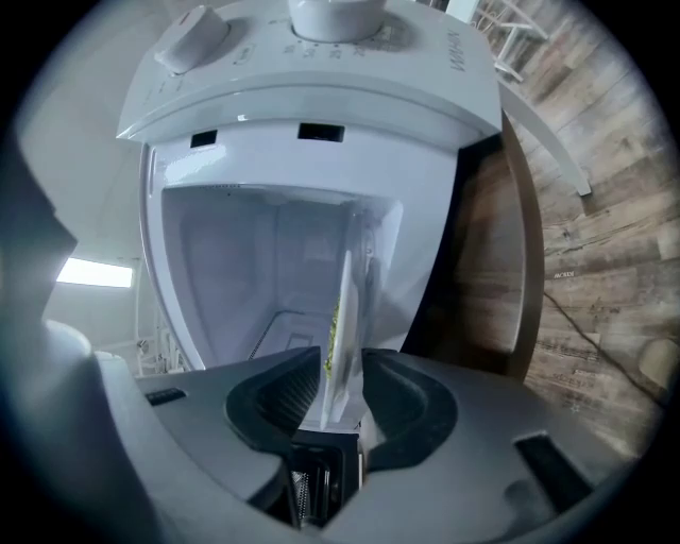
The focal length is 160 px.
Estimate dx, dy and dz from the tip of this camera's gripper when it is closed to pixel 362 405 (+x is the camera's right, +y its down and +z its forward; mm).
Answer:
(33, 112, 52)

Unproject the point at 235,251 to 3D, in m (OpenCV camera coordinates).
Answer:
(-0.155, -0.026, 0.210)

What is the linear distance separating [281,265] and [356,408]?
324 mm

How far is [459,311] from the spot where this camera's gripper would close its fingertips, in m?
0.09

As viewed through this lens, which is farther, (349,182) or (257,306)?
(257,306)

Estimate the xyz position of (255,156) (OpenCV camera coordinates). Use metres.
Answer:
(-0.049, -0.065, 0.075)

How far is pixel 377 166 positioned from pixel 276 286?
37.7 centimetres

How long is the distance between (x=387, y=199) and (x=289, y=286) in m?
0.36

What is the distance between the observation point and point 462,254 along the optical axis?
3.58 inches

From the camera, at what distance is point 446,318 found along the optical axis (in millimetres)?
97

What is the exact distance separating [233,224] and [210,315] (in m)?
0.12

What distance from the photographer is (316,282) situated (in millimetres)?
398

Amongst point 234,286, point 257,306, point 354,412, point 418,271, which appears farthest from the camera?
point 257,306

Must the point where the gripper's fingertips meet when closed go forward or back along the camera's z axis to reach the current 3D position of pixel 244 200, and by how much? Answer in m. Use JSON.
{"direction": "forward", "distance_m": 0.088}

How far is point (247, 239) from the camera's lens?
24.2 centimetres

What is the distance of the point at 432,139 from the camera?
6.8 cm

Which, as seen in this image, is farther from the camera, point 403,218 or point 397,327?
point 397,327

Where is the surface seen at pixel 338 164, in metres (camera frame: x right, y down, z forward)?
(-0.001, -0.056, 0.077)

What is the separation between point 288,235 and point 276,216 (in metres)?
0.05

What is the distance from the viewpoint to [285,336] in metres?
0.35

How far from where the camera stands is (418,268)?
97mm

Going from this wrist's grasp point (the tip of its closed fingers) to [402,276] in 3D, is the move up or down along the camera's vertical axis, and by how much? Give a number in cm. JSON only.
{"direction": "up", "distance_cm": 4.8}

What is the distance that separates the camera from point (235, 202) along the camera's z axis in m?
0.18

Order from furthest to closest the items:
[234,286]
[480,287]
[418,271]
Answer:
[234,286] → [418,271] → [480,287]

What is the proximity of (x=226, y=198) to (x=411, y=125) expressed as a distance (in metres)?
0.19

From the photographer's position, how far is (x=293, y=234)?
350 millimetres

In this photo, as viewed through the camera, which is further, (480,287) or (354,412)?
(354,412)
